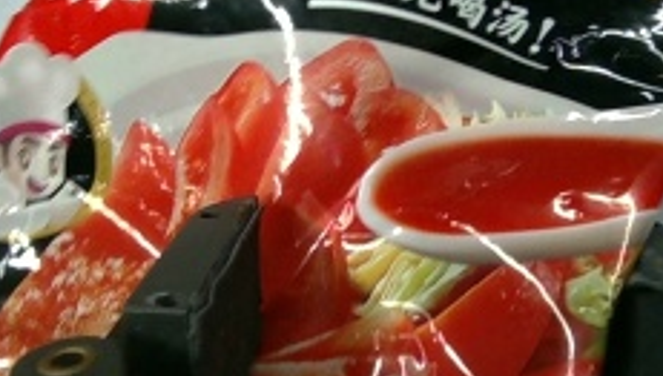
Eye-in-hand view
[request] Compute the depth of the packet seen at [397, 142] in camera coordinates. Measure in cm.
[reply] 9.7
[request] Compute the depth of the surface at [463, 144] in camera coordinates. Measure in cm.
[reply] 9.1
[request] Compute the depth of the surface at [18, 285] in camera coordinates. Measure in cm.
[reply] 13.3
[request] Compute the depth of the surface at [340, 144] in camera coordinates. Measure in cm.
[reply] 10.2
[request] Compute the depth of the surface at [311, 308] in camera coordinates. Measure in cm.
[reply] 9.1
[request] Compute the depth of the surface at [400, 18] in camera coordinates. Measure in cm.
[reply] 10.8
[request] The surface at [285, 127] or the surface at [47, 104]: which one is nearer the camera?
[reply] surface at [285, 127]
